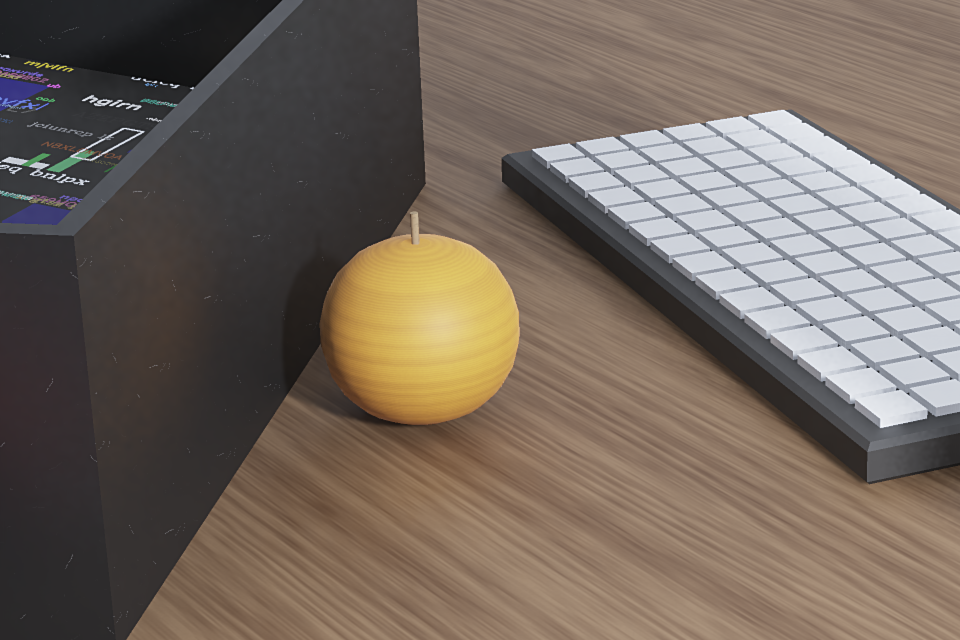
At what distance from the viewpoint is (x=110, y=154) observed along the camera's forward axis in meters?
0.89

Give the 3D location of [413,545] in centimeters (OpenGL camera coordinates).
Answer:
(-1.9, -6.5, -74.0)

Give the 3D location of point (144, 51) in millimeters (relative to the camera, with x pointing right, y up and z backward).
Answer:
(-135, 108, -1026)

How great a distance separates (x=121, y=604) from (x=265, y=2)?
0.38m

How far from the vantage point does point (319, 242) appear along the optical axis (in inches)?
34.43

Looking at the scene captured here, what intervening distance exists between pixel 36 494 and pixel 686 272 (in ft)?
0.96

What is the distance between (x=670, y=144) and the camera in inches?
39.86

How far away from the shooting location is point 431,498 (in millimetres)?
768

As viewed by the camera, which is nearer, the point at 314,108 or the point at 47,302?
the point at 47,302

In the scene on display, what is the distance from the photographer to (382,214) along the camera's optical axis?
0.96 m

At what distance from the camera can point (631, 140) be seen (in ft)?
3.34

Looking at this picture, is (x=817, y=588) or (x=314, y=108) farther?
(x=314, y=108)

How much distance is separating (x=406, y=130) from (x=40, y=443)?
1.161 ft

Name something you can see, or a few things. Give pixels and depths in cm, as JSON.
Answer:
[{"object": "keyboard", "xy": [782, 271], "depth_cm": 88.2}]

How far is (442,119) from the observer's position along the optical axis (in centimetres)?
110.8

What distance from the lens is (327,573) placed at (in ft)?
2.38

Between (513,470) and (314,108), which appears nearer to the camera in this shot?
(513,470)
